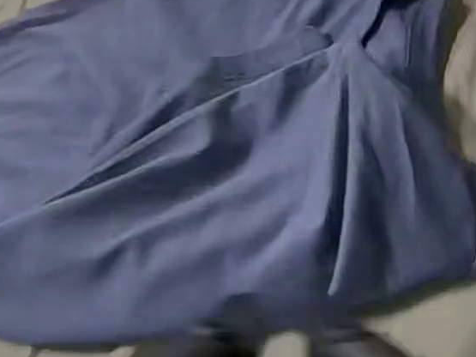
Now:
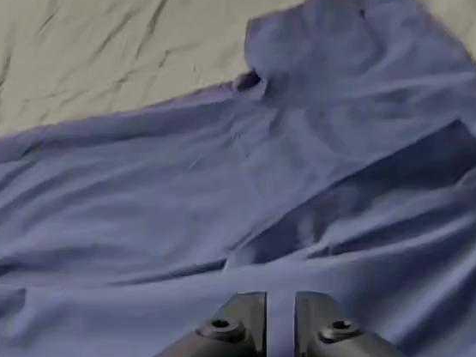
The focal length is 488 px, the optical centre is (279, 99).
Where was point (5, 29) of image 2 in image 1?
out of view
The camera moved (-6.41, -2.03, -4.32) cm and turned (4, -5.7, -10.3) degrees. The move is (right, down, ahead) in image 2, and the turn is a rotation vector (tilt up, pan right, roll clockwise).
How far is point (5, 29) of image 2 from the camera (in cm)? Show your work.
In image 1: out of view, so can't triangulate
Depth by eye ≈ 72.2 cm
